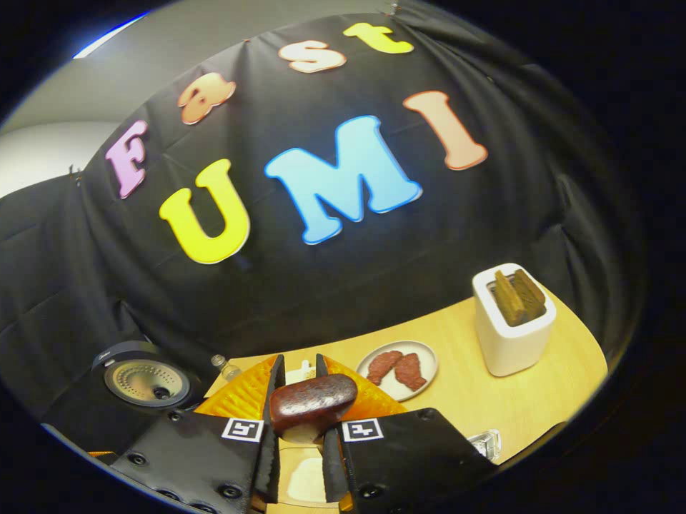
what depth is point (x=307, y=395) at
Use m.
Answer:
approximately 0.066 m
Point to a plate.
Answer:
(x=398, y=368)
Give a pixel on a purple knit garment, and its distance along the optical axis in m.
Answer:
I can't find the purple knit garment in this picture.
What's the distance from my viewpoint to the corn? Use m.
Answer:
This photo doesn't show any corn.
